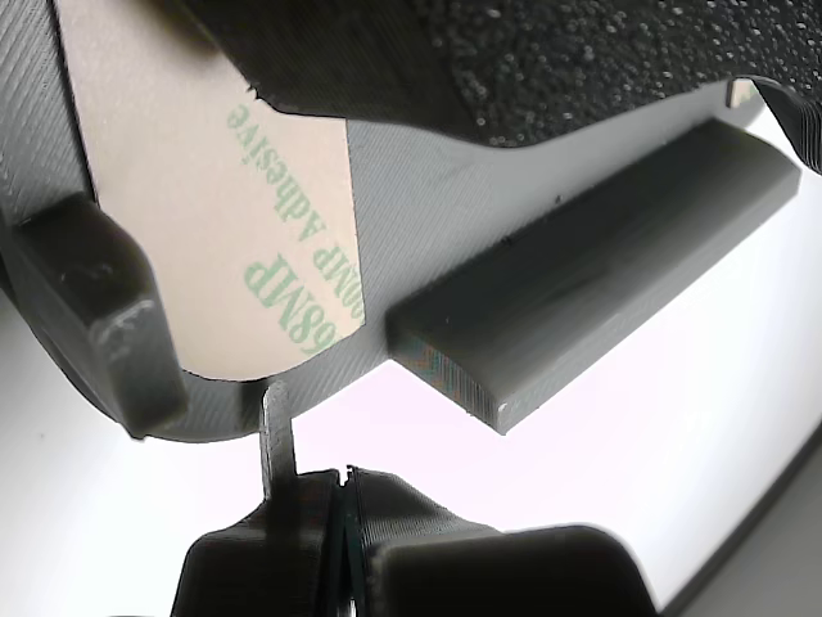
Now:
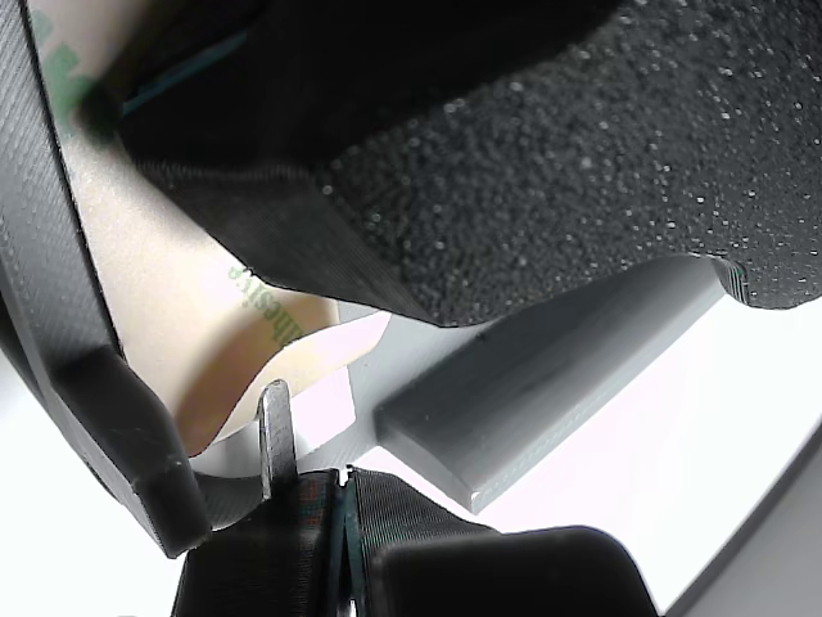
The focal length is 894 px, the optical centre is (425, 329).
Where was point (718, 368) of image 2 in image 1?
[731, 341]
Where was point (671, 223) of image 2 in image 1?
[755, 29]
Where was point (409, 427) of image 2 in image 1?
[426, 331]
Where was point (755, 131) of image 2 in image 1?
out of view
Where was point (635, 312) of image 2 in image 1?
[674, 224]
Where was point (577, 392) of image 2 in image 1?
[615, 301]
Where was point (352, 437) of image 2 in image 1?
[361, 343]
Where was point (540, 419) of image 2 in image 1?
[575, 327]
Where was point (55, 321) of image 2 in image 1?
[21, 156]
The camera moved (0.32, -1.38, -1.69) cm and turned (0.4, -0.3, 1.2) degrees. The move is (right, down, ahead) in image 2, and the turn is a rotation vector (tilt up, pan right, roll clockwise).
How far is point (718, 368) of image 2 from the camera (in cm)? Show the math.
Same point in image 1: (731, 341)
Lens distortion: too large to triangulate
Depth ≈ 42.3 cm
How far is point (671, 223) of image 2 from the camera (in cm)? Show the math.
Same point in image 1: (755, 29)
Lens distortion: too large to triangulate
Depth ≈ 7.8 cm
